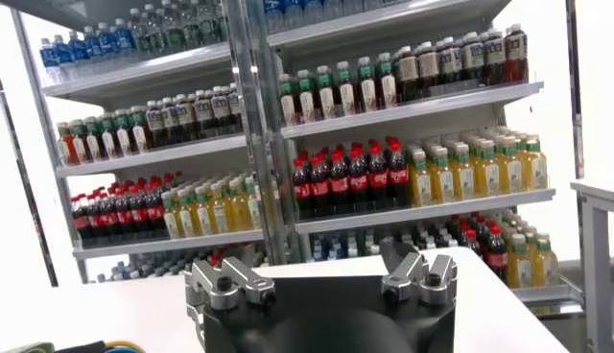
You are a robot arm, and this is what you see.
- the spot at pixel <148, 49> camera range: 1.268 metres.
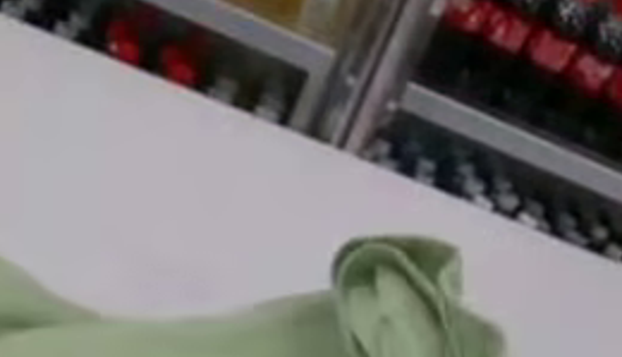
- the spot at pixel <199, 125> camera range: 0.527 metres.
